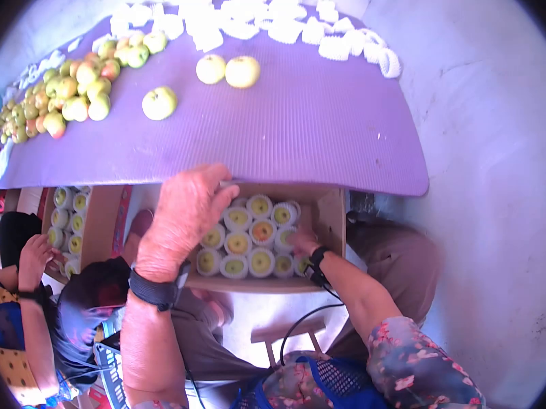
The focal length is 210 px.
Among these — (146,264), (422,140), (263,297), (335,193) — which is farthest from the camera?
(263,297)

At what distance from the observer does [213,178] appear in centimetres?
22.2

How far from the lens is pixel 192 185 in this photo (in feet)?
0.679

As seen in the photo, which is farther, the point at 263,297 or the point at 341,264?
the point at 263,297

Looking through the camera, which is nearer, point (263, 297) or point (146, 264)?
point (146, 264)

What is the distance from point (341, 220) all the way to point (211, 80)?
1.466 feet

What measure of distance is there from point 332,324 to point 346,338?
0.363 m

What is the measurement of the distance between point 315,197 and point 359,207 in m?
0.191

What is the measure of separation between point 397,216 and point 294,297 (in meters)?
0.438

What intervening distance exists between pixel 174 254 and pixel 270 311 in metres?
0.577

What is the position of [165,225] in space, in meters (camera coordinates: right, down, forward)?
(-0.109, 0.021, 0.192)

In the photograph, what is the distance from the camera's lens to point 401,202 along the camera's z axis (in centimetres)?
47.1

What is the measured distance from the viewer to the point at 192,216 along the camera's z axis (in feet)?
0.669

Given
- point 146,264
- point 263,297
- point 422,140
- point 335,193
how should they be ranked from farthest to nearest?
1. point 263,297
2. point 335,193
3. point 422,140
4. point 146,264

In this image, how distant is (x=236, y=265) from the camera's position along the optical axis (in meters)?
0.562

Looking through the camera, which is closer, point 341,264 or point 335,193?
point 341,264

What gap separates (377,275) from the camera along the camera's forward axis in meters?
0.346

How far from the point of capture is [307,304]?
2.221ft

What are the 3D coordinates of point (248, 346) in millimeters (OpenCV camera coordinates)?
(-88, 496, 607)

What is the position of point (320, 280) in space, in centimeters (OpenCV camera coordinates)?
(10.9, 17.3, 44.7)

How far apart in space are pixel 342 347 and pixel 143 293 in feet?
1.243

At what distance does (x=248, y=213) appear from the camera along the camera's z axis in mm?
634

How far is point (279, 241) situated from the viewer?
62.0 centimetres
